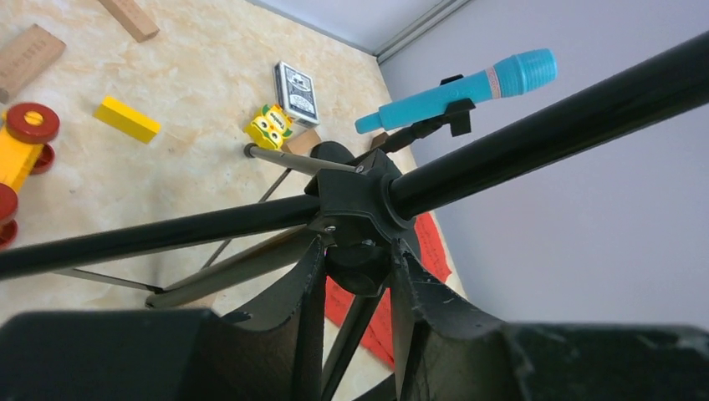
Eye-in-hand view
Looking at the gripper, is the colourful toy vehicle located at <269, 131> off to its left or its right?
Confirmed: left.
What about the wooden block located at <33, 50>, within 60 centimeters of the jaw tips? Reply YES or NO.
YES
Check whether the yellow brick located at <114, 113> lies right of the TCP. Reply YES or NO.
NO
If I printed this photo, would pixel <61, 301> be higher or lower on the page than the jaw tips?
Pixel <61, 301> is lower in the photo.
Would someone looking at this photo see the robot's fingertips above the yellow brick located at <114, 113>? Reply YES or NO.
NO.
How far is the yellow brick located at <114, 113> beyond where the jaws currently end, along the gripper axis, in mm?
Approximately 187 millimeters.
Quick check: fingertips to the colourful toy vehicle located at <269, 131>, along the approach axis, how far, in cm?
Still 29.2 centimeters.
